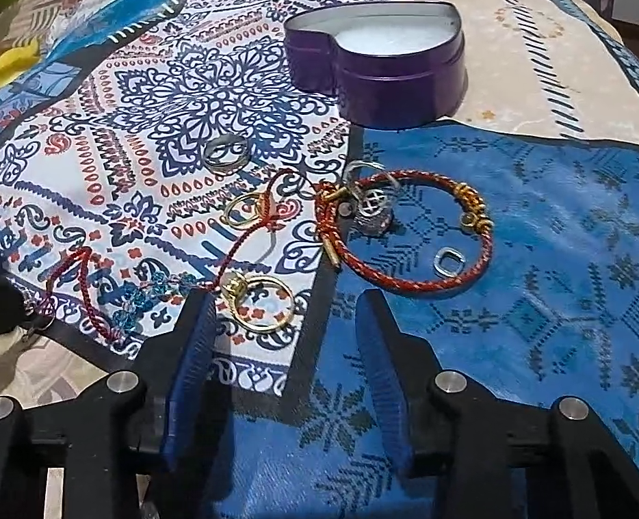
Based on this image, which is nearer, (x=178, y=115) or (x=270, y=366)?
(x=270, y=366)

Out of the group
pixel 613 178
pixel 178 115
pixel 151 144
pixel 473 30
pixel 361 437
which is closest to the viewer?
pixel 361 437

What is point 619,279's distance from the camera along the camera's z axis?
4.68 inches

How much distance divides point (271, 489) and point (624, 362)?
0.108 meters

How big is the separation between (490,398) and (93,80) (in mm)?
248

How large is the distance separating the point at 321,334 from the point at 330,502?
0.164 ft

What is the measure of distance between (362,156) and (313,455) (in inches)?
4.76

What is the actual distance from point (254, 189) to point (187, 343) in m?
0.090

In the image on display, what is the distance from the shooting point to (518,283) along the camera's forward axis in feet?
0.418

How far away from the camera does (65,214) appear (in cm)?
14.1

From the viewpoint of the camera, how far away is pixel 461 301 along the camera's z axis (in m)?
0.128

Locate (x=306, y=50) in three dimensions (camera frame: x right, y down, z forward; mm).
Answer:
(-5, -104, 193)

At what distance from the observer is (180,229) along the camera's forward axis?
0.513 feet

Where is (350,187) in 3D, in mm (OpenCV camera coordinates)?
(12, -27, 159)

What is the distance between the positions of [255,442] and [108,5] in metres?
0.345

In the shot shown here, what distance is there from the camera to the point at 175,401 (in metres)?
0.076

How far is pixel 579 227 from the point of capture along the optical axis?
0.131 metres

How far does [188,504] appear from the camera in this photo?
0.092 metres

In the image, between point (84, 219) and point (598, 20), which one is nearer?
point (84, 219)

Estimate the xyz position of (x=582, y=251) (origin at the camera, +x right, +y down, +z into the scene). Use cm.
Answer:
(9.2, 0.0, 12.8)

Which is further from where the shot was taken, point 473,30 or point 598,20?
point 598,20

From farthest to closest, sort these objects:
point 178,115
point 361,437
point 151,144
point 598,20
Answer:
point 598,20
point 178,115
point 151,144
point 361,437

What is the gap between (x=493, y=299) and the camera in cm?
12.6
